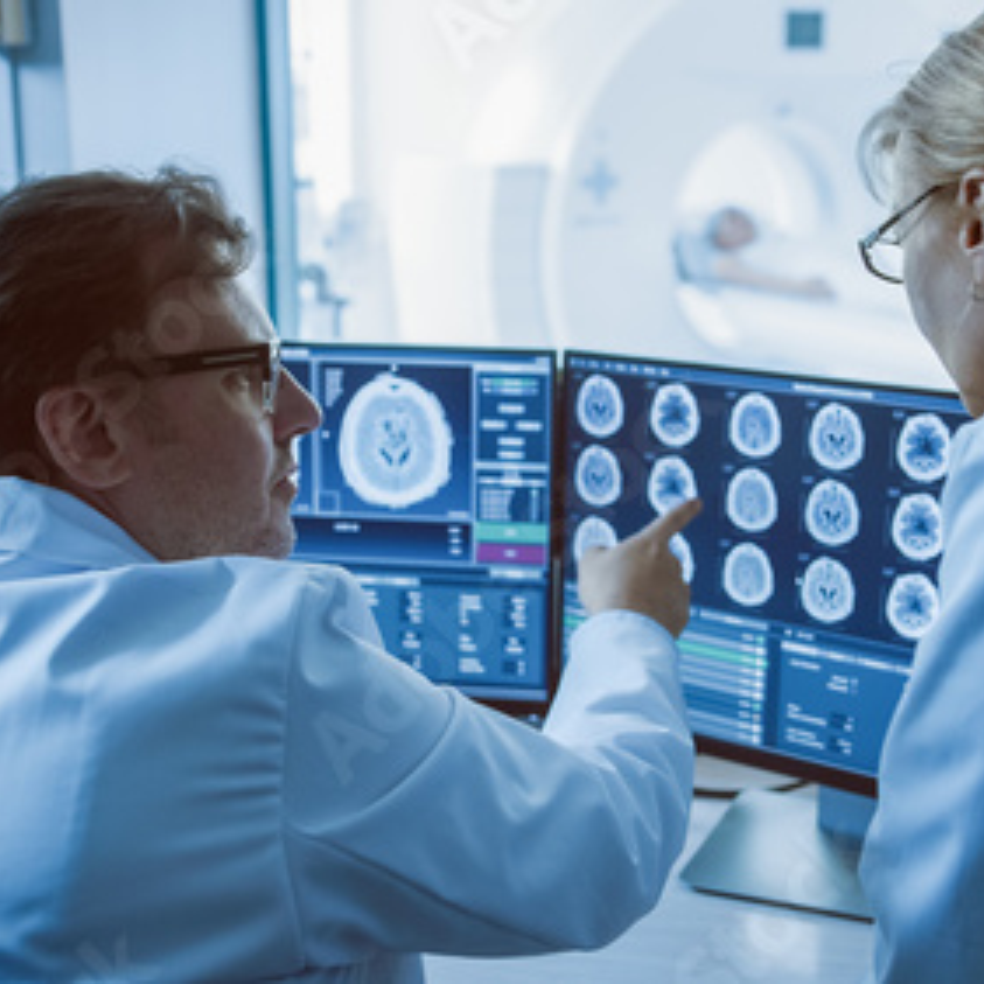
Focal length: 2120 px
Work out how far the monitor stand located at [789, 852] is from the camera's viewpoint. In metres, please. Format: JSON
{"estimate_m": 1.69}
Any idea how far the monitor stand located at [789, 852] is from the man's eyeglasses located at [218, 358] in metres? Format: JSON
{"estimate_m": 0.65}
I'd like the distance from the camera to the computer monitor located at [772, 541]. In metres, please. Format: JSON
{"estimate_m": 1.65}
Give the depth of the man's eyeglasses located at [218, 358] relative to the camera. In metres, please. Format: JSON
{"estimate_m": 1.35}
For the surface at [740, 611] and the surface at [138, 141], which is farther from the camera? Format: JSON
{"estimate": "surface at [138, 141]"}
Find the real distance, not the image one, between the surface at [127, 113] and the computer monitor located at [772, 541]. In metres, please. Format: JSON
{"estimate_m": 0.84}
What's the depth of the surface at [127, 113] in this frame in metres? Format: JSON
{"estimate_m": 2.09}
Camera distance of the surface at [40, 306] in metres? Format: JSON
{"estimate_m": 1.28}
